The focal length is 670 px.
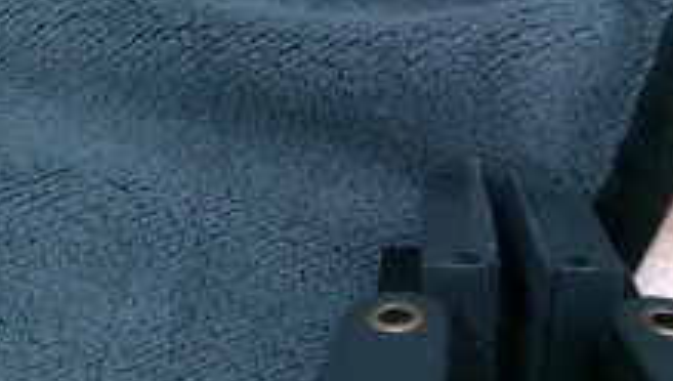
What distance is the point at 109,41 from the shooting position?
0.391ft

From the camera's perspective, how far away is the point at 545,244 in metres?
0.073

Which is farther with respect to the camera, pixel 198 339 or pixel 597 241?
pixel 198 339

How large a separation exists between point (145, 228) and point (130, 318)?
13mm

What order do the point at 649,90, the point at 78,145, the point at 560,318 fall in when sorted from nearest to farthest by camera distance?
1. the point at 560,318
2. the point at 649,90
3. the point at 78,145

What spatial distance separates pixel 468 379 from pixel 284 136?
0.051 m

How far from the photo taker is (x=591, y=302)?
6.8 centimetres

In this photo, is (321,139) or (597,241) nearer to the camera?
(597,241)

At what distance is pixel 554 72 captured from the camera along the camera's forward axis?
0.320 feet

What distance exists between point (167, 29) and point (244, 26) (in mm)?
14

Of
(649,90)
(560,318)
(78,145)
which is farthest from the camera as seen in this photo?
(78,145)

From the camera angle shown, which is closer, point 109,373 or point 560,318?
point 560,318

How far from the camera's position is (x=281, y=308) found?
3.82 inches

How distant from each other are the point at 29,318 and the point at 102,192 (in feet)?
0.067

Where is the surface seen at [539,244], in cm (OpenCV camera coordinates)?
(2.3, 0.6, 7.3)

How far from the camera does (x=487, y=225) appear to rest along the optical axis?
7.9cm

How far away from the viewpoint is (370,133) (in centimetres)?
10.4

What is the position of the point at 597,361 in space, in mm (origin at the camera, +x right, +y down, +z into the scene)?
(27, 17, 65)

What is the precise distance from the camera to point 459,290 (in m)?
0.072

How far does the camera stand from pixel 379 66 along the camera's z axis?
0.340 feet

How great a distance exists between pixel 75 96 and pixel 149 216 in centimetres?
2.7

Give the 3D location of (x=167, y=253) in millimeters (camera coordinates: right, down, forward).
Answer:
(-24, 9, 103)
